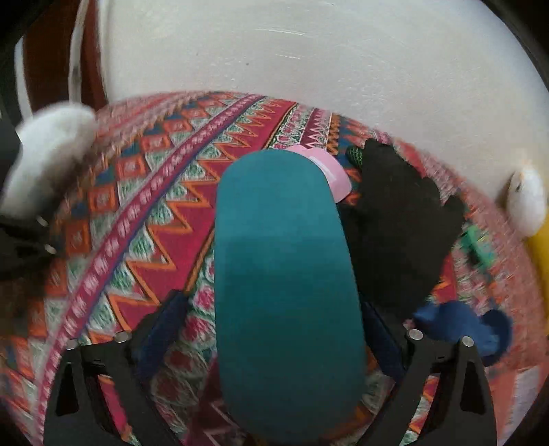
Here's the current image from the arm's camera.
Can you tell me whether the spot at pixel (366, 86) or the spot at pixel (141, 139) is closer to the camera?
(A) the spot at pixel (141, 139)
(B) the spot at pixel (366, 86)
(A) the spot at pixel (141, 139)
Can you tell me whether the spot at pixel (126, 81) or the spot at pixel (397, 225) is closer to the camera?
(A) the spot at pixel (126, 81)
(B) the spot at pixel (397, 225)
(B) the spot at pixel (397, 225)
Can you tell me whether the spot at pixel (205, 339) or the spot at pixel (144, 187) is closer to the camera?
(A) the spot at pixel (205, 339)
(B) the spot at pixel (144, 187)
(A) the spot at pixel (205, 339)
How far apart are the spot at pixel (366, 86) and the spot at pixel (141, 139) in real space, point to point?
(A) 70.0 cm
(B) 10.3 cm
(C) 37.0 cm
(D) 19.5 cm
(C) 37.0 cm
